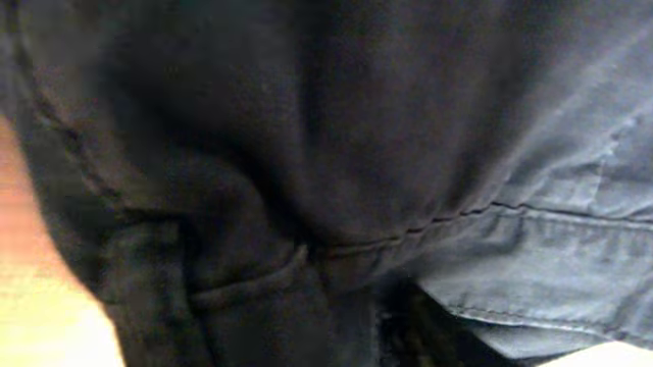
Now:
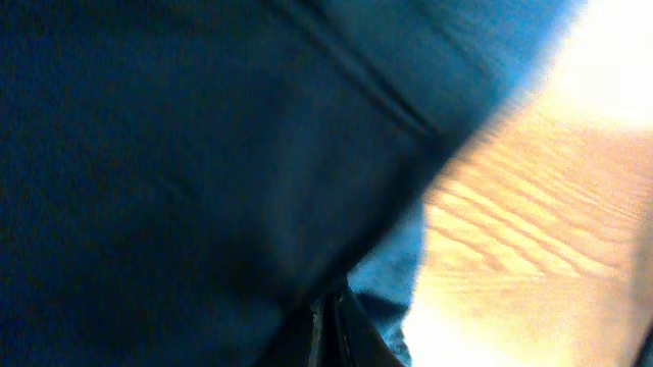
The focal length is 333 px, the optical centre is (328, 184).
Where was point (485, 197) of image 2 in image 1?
out of view
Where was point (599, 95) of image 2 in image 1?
out of view
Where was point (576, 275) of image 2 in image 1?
out of view
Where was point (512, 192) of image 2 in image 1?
out of view
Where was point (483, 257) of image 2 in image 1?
out of view
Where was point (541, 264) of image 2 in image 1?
out of view
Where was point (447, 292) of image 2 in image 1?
out of view
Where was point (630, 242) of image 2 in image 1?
out of view
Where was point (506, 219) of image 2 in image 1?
out of view
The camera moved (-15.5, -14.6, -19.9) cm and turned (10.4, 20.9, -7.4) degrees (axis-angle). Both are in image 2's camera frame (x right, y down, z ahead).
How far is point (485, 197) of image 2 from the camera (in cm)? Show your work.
In image 1: out of view, so can't triangulate
Estimated depth ≈ 23.5 cm
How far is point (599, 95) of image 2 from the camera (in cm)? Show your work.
In image 1: out of view, so can't triangulate
Estimated depth ≈ 30.8 cm
